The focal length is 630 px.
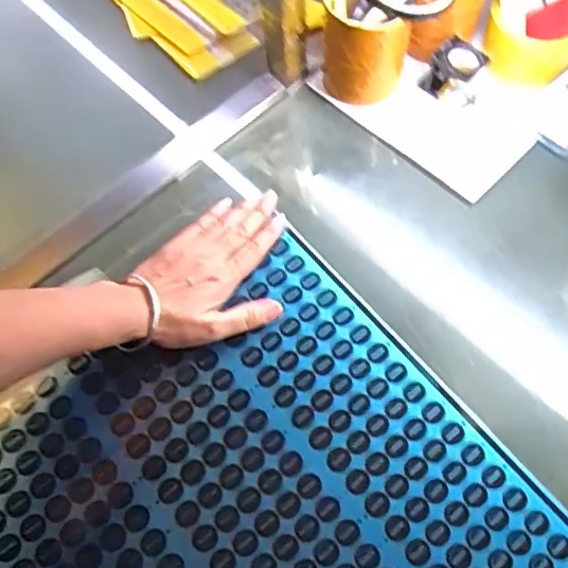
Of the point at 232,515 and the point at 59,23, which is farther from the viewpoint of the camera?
the point at 59,23

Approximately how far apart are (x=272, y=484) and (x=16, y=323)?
21.2cm

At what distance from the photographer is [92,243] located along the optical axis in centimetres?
58.0

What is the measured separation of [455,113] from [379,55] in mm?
104

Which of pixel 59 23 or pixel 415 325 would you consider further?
pixel 59 23

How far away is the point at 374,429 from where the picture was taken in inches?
19.21

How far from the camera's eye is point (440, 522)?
17.96 inches

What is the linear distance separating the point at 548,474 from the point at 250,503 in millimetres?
227

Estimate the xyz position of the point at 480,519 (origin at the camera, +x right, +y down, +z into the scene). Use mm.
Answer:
(144, 172, 455)

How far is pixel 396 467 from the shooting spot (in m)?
0.474

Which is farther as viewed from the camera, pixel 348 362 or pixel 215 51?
pixel 215 51

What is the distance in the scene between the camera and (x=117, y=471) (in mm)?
487

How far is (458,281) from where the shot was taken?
0.567m

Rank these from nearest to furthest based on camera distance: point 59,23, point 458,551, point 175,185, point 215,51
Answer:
point 458,551, point 175,185, point 215,51, point 59,23

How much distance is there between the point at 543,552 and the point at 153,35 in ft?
1.987

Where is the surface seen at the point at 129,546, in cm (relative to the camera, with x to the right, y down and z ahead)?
(-10.9, 18.7, 46.7)

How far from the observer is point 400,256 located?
57.8 cm

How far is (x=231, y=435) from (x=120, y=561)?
11.4cm

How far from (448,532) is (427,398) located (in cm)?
9.8

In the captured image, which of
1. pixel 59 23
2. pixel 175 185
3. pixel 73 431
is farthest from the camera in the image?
pixel 59 23

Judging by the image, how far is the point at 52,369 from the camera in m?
0.528

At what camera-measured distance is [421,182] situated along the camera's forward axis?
583mm

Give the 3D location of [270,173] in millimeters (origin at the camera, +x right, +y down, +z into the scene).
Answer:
(-12, -106, 606)
